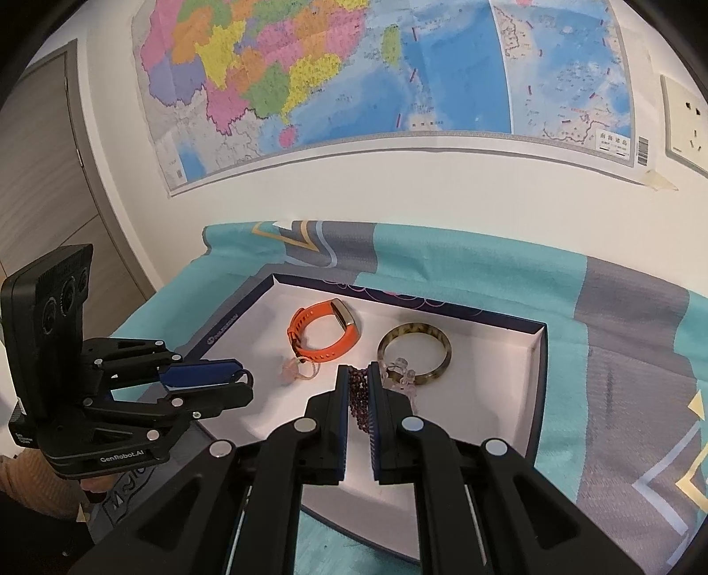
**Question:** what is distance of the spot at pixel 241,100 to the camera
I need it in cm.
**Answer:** Around 29.2 cm.

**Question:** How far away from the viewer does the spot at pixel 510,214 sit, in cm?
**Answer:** Depth: 23.8 cm.

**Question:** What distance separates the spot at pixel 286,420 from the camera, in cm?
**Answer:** Roughly 19.6 cm.

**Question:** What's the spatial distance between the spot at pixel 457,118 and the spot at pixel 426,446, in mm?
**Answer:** Somewhere around 271 mm.

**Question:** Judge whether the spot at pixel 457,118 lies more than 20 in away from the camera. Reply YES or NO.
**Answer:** NO.

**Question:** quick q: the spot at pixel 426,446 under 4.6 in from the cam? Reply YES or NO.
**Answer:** YES.

